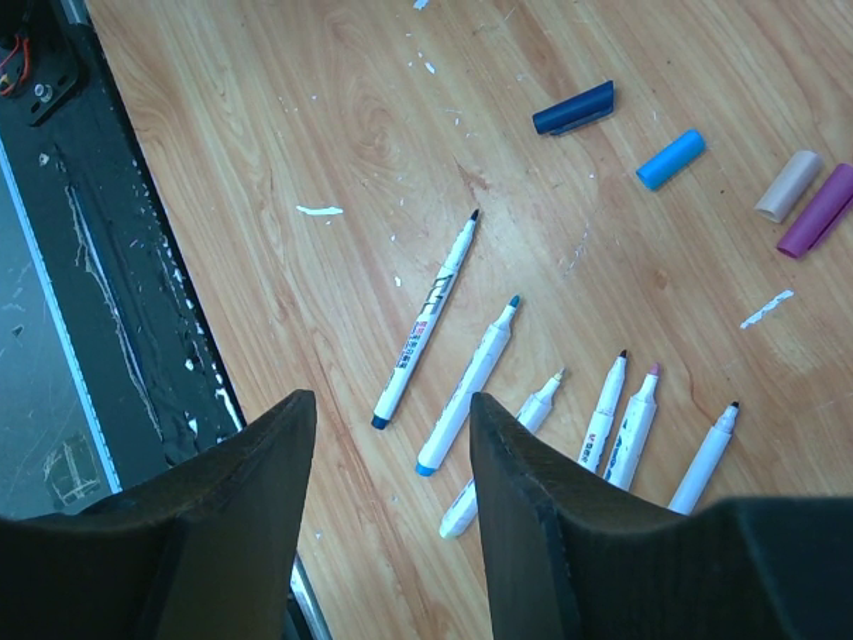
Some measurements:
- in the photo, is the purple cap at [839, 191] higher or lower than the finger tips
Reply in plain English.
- The purple cap at [839, 191] is higher in the photo.
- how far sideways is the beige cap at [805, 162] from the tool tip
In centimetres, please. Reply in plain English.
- The arm's lateral step to align the jaws with the beige cap at [805, 162] is 17.9 centimetres to the right.
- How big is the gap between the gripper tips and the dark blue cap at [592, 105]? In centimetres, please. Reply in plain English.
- The separation between the fingertips and the dark blue cap at [592, 105] measures 20.7 centimetres.
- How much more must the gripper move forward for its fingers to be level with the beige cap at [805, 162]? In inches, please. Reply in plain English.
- Depth-wise, along the approach, the beige cap at [805, 162] lies in front of the fingers by 5.2 inches.
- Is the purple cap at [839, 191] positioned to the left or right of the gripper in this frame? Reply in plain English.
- Relative to the gripper, the purple cap at [839, 191] is on the right.
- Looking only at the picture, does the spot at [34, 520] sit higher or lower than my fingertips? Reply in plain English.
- In the picture, the spot at [34, 520] appears lower than the fingertips.
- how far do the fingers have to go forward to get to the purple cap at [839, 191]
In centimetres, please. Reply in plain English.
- Ignoring sideways offset, the purple cap at [839, 191] is ahead of the fingertips along the approach axis by 11.6 centimetres.
